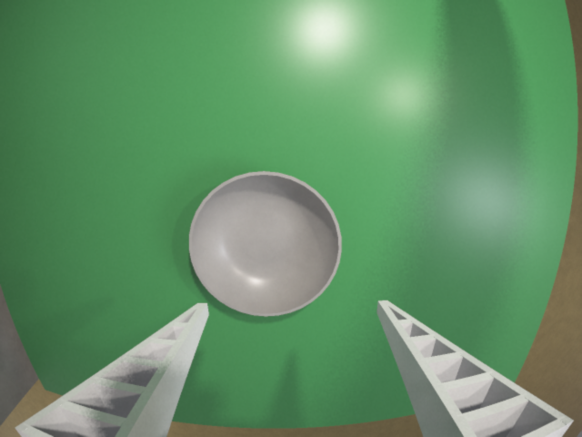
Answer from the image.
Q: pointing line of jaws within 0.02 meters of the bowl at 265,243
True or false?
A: false
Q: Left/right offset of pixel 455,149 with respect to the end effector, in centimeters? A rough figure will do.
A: 19 centimeters to the right
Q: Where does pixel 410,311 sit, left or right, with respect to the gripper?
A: right
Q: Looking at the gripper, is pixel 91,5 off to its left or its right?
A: left
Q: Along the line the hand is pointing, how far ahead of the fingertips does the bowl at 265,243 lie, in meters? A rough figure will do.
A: 0.18 meters
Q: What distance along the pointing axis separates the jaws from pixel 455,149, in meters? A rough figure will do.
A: 0.19 meters
